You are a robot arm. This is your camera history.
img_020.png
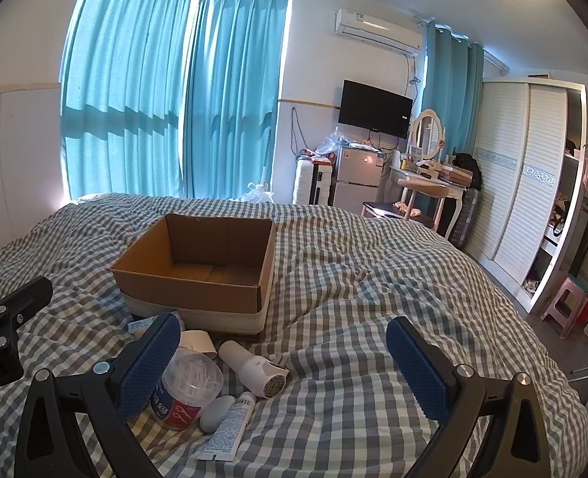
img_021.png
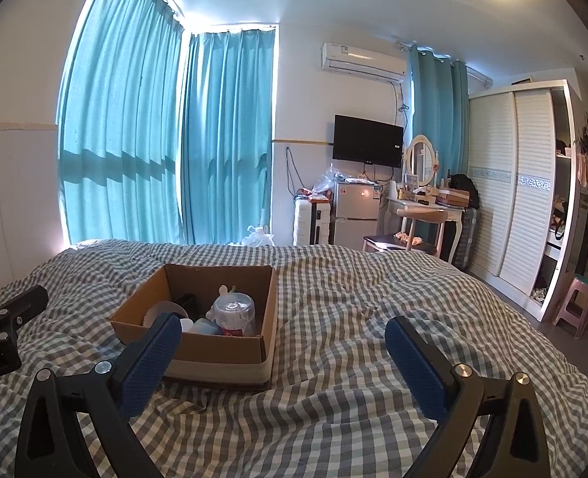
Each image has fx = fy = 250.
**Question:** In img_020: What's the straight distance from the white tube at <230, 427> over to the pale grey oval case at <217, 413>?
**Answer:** roughly 5.1 cm

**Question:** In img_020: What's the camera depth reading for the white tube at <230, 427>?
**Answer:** roughly 17.0 cm

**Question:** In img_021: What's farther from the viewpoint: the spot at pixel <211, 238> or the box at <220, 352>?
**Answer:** the spot at pixel <211, 238>

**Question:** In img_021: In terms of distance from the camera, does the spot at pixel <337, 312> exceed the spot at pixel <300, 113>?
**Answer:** no

